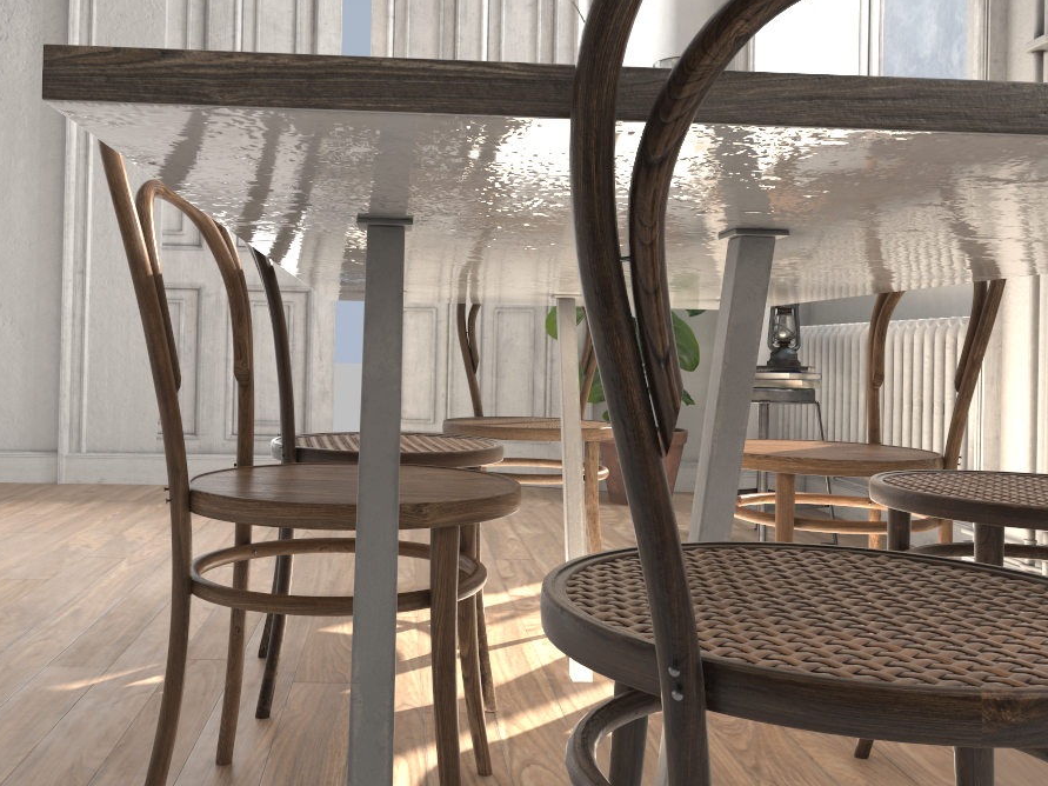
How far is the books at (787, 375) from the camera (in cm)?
354.1
